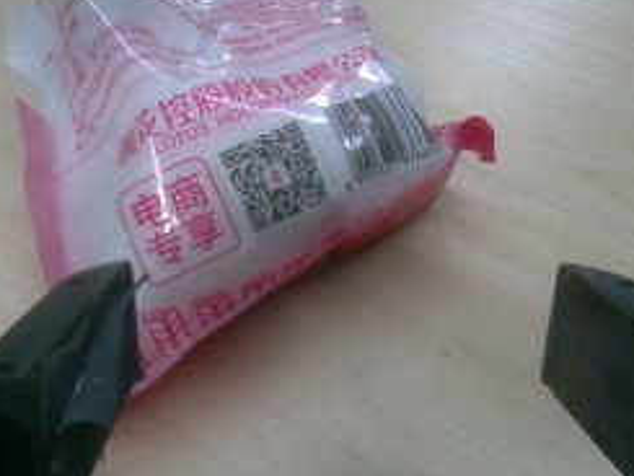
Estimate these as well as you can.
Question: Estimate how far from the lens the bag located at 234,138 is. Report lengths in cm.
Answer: 13.6

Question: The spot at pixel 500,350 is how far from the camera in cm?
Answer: 16.1

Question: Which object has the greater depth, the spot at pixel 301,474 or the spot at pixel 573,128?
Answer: spot at pixel 573,128

